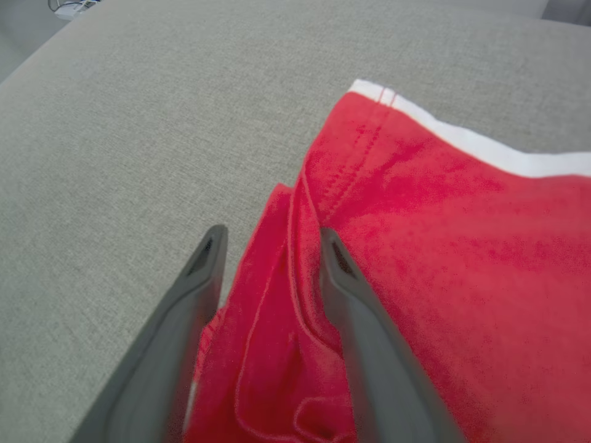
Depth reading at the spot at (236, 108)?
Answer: 8.1 inches
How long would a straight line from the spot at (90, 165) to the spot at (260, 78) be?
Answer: 5.7 inches
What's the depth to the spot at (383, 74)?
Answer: 7.7 inches
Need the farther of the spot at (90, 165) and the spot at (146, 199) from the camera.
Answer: The spot at (90, 165)
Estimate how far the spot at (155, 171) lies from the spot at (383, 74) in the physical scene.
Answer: 6.4 inches
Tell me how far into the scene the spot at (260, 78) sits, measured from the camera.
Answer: 8.5 inches
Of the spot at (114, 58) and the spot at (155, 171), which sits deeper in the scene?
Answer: The spot at (114, 58)
